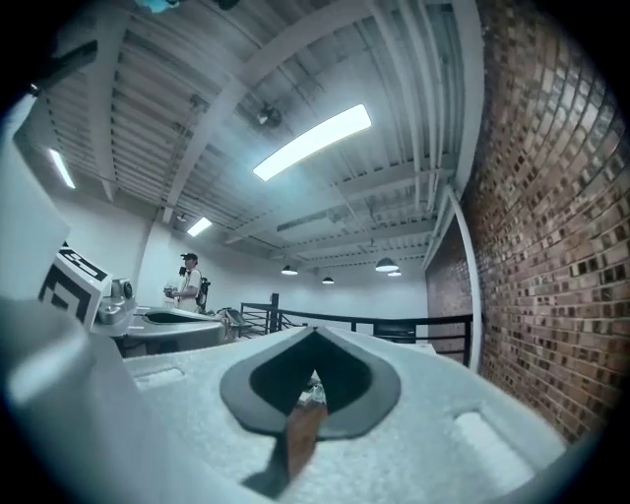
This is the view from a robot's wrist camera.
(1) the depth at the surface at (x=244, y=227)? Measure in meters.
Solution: 3.740 m
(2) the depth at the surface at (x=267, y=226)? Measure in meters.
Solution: 3.234 m
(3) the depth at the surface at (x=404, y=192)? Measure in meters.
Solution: 2.354 m
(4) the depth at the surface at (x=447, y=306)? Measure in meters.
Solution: 2.525 m
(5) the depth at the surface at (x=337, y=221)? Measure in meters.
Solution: 2.906 m
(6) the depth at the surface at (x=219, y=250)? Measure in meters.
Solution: 4.214 m
